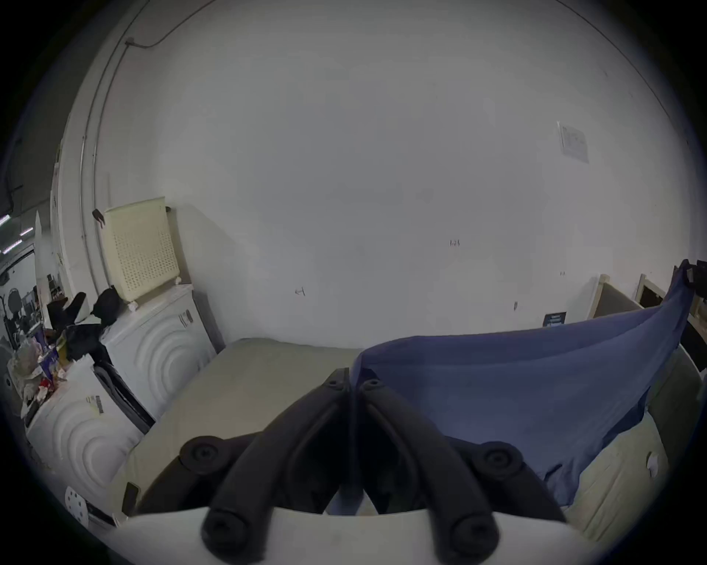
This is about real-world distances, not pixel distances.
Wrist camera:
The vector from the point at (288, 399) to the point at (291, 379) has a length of 10.7 cm.
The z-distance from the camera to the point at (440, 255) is 75.0 cm.
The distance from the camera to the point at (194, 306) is 89.8 cm.
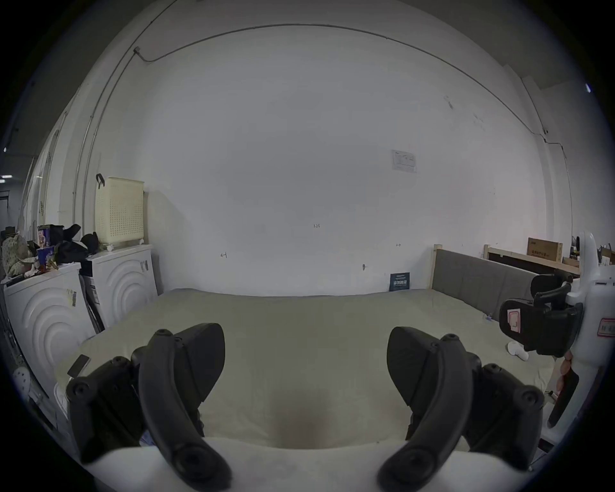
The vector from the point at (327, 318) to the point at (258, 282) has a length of 56.0 cm.
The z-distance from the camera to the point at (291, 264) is 121.0 cm.
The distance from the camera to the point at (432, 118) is 109.5 cm.
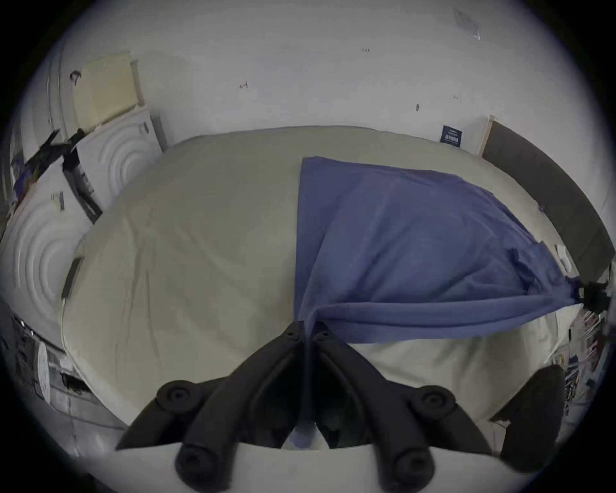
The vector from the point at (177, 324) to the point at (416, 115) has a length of 133.6 cm.
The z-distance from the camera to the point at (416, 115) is 76.2 cm.
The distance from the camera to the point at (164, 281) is 23.2 cm.
